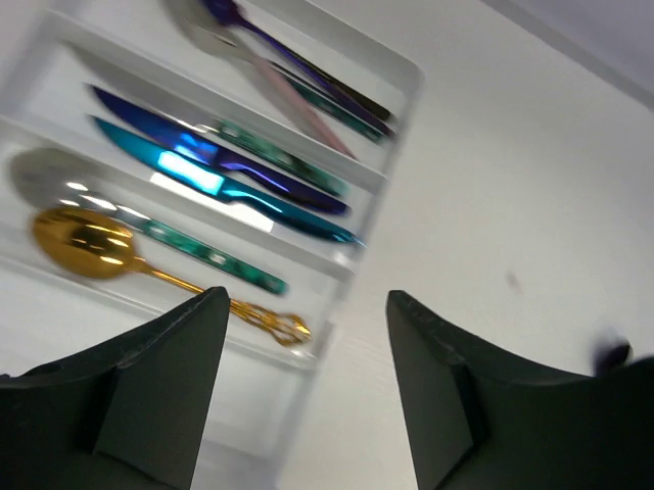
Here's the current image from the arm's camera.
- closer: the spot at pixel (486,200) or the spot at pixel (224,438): spot at pixel (224,438)
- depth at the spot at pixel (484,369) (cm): 7.4
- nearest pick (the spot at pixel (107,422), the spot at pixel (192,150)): spot at pixel (107,422)
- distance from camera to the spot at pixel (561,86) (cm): 41.6
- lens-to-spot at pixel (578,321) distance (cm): 39.5
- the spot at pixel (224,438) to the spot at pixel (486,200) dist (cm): 30.7
